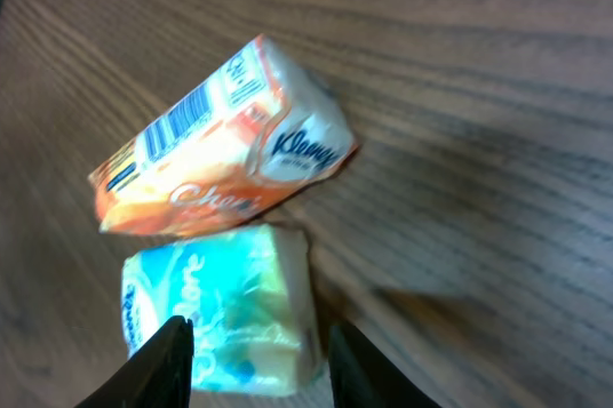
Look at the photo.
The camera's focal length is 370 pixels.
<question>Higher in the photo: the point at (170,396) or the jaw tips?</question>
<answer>the jaw tips</answer>
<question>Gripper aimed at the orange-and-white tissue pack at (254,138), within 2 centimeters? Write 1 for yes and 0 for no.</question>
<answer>0</answer>
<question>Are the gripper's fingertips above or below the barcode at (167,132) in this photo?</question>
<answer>below</answer>
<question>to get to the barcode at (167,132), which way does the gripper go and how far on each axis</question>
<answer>3.0 centimeters to the left, then 4.4 centimeters up, then 3.5 centimeters forward</answer>
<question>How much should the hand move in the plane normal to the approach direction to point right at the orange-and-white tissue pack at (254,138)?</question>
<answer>0.4 centimeters to the left, then 4.5 centimeters up</answer>
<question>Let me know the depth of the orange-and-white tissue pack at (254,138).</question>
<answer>approximately 10.0 centimeters</answer>
